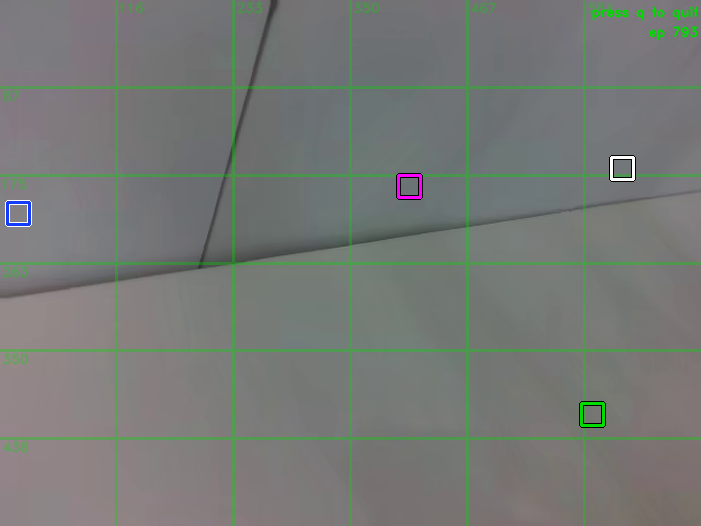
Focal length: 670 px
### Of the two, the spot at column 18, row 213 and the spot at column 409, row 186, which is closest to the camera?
The spot at column 18, row 213 is closest.

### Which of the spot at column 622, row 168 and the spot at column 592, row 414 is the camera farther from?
The spot at column 622, row 168 is farther.

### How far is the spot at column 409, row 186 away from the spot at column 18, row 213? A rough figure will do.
About 27 cm.

